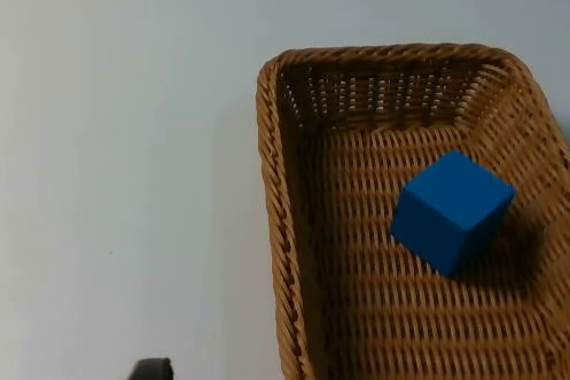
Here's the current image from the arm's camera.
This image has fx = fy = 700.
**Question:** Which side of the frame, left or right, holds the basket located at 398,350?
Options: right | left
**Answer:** right

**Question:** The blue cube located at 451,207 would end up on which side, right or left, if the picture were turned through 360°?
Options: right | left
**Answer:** right

